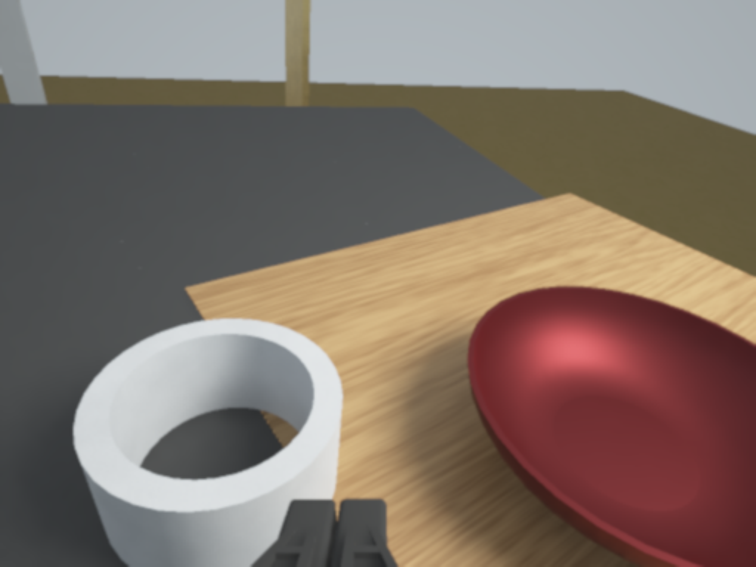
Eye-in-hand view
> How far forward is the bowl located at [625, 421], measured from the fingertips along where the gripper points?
Roughly 15.4 centimeters
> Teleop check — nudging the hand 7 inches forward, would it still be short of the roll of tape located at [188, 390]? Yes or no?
No
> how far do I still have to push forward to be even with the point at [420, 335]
Roughly 20.8 centimeters
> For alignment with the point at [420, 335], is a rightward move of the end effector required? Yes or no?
Yes
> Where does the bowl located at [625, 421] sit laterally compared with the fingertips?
Right: 13.9 centimeters
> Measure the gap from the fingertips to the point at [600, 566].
Roughly 15.0 centimeters
